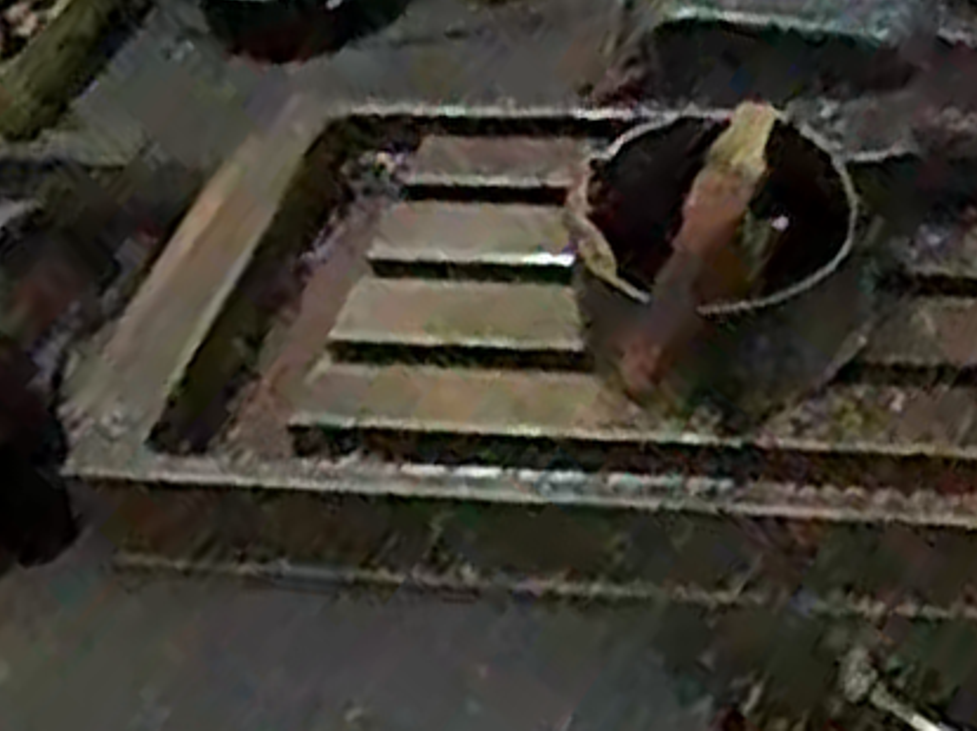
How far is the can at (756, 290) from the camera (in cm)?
64.5
